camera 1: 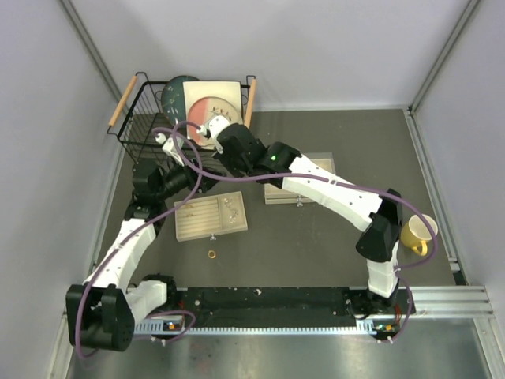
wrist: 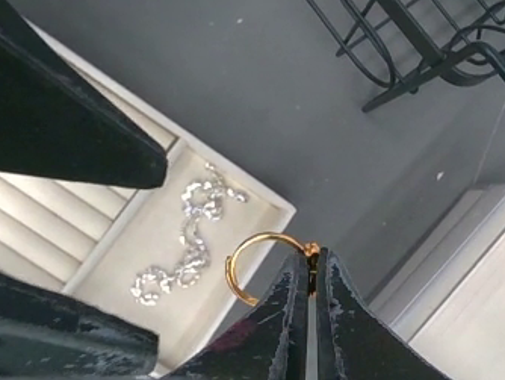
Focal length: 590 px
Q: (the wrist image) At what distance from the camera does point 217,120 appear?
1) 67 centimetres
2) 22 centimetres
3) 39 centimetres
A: 3)
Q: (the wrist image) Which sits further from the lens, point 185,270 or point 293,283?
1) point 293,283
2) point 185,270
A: 2)
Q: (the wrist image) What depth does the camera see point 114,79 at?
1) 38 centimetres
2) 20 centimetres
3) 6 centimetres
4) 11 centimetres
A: 1)
